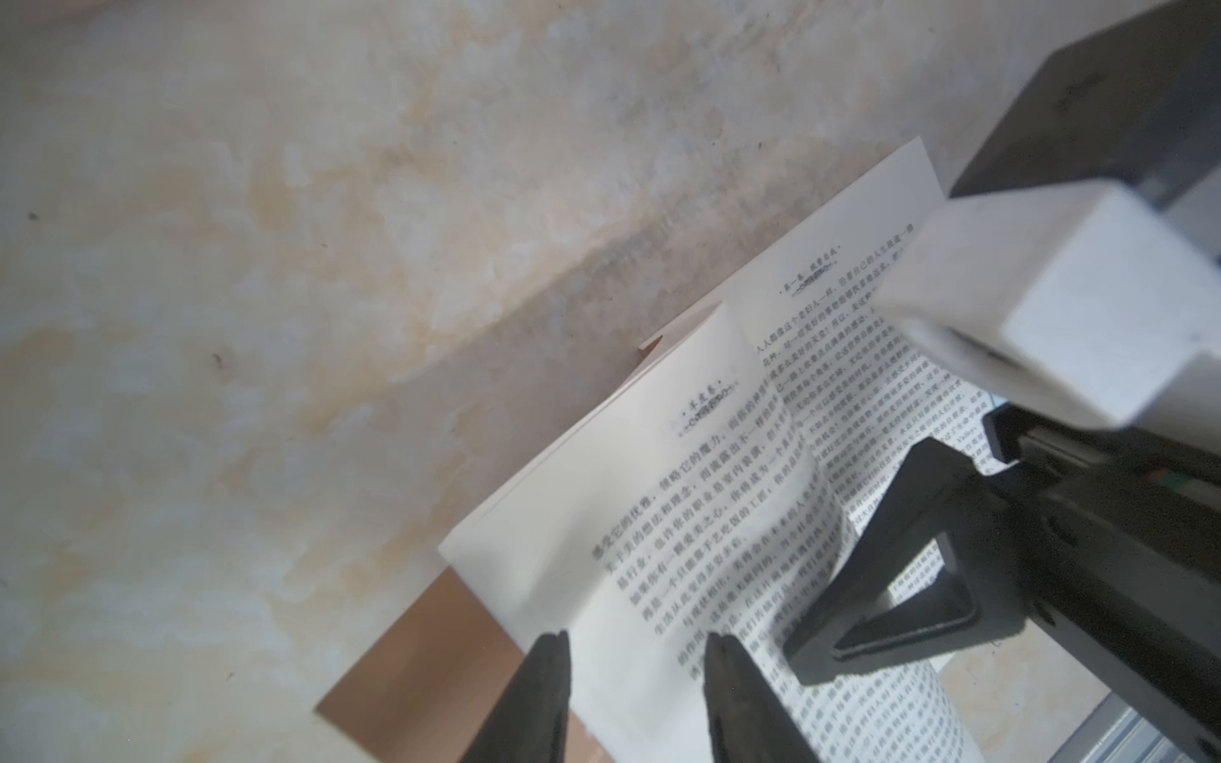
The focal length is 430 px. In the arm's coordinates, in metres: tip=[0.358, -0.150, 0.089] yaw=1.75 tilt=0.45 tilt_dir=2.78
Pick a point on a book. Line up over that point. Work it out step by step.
Book: pixel (680, 522)
Spot straight below the gripper: (600, 589)
Gap right in the picture ≈ 0.025 m
Gap up in the picture ≈ 0.011 m
Picture right, in the arm's axes = (cos(yaw), sin(yaw)) = (cos(1.75), sin(1.75)) = (-0.178, 0.984)
Picture up, in the arm's axes = (-sin(yaw), cos(yaw)) = (-0.984, -0.178)
Move = gap right * picture right + gap up * picture up = 0.025 * (-0.178, 0.984) + 0.011 * (-0.984, -0.178) = (-0.015, 0.023) m
Goal = tip + move = (0.358, -0.150) + (-0.015, 0.023) = (0.343, -0.127) m
Length of the move = sqrt((-0.015)^2 + 0.023^2) = 0.027 m
Lined up to begin with (within 0.02 m)? 0.027 >= 0.02, so no
